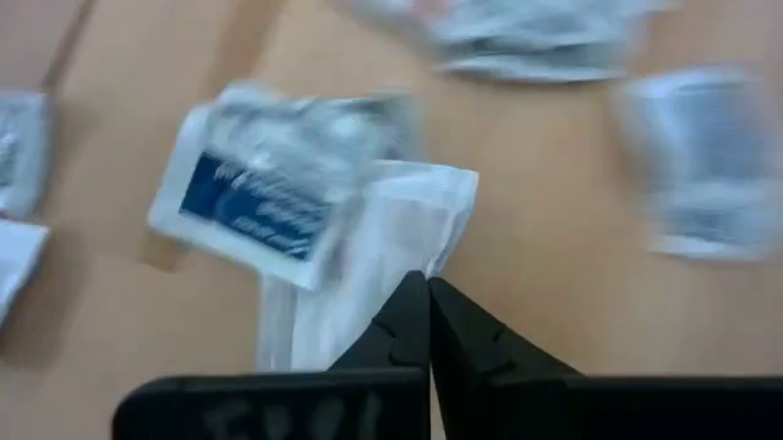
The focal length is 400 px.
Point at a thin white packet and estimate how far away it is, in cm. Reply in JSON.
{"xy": [705, 138], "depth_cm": 15.1}
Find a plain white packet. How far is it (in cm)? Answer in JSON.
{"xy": [404, 237], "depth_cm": 12.4}
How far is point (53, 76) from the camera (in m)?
0.108
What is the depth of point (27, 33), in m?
0.106
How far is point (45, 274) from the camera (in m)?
0.112
